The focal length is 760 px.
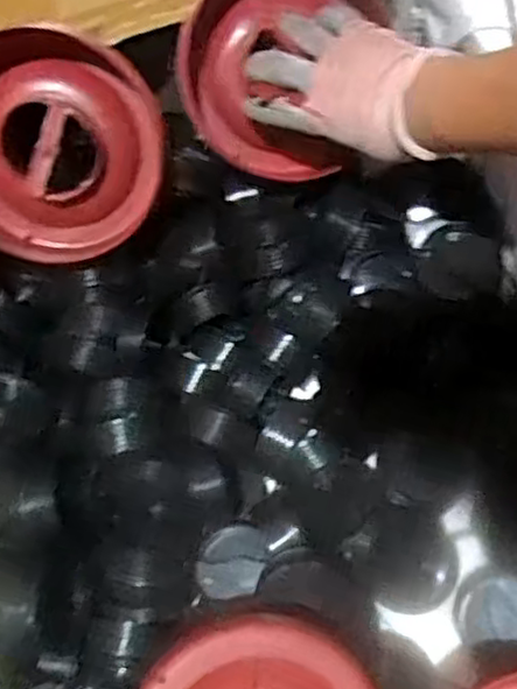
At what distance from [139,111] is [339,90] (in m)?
0.15

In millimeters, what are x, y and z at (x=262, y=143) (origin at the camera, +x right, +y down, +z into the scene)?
(5, -158, 623)

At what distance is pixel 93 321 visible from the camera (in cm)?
60.9

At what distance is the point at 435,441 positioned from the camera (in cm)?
55.9

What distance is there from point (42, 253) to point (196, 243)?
11.8 cm

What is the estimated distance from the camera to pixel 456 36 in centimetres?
58.3

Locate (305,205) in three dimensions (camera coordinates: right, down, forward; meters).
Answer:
(0.041, -0.115, 0.650)

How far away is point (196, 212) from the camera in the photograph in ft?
2.07

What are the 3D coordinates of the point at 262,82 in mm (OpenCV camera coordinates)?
(4, -185, 560)

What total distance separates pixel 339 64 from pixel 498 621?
0.41 metres

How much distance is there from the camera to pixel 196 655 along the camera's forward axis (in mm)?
439

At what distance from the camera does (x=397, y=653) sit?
522mm

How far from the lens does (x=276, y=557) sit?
519 mm

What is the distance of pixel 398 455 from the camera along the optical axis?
0.56 metres

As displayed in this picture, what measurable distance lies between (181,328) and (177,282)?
0.165 ft

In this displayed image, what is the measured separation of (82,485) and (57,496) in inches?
0.69

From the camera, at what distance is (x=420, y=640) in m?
0.52
